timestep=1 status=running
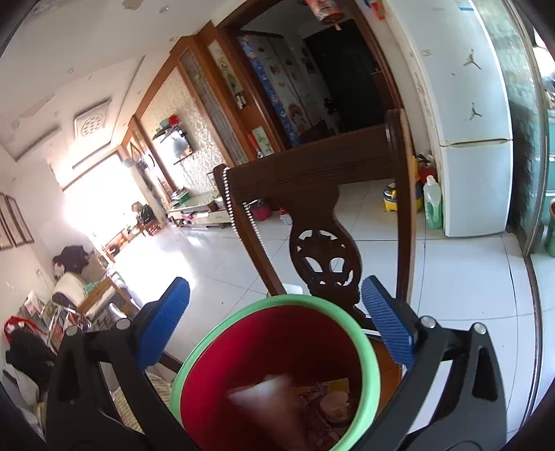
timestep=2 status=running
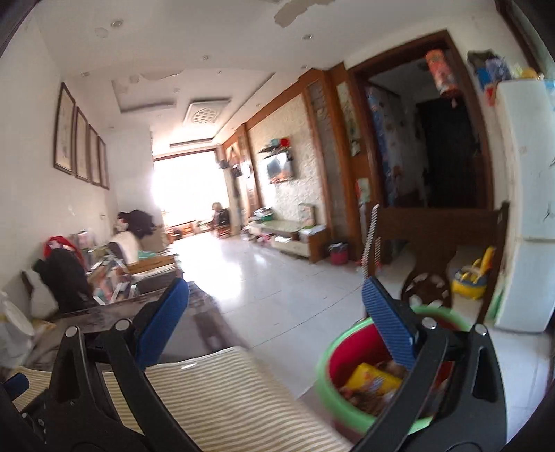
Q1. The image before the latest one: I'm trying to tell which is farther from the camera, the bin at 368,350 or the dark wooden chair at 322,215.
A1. The dark wooden chair.

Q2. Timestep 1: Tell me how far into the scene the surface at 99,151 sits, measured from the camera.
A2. Approx. 343.0 cm.

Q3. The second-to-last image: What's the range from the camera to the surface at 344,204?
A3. Approx. 200.0 cm.

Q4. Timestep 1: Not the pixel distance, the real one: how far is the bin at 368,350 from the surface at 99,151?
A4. Approx. 551.5 cm.

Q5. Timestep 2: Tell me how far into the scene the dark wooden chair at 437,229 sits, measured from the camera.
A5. Approx. 40.8 cm.

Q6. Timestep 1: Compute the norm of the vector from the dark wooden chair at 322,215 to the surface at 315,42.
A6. Approx. 378.5 cm.

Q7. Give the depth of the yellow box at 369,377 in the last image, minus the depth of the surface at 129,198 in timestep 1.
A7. -402.6 cm.

